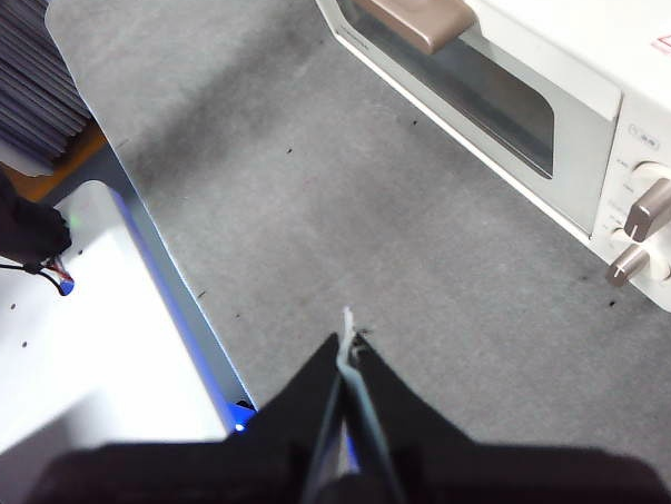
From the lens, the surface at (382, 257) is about 41.0 cm away.
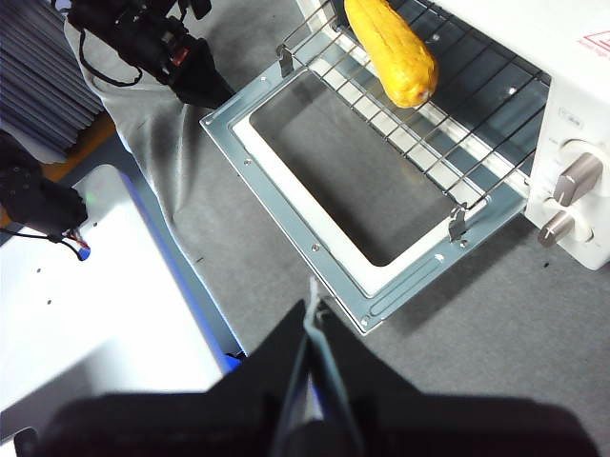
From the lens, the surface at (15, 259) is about 54.1 cm away.
